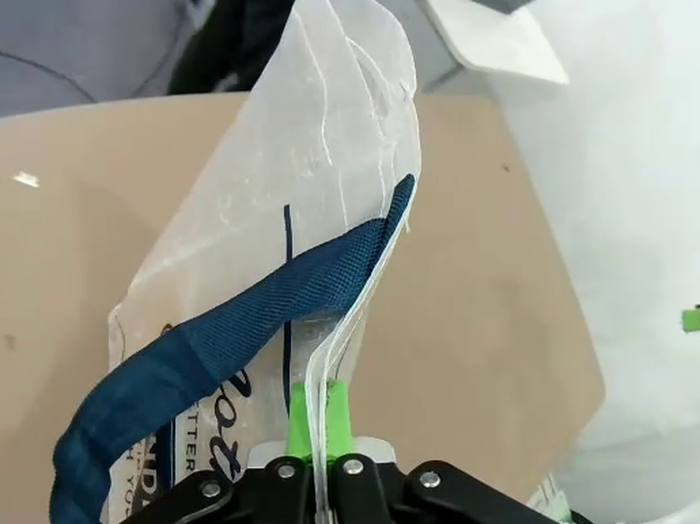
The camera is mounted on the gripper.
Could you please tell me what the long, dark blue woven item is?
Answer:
A fabric strap
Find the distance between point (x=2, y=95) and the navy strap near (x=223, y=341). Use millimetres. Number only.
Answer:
1460
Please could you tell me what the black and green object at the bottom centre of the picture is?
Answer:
A gripper
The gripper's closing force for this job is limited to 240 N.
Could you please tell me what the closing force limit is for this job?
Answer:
240 N
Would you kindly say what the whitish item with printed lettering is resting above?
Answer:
A tan table
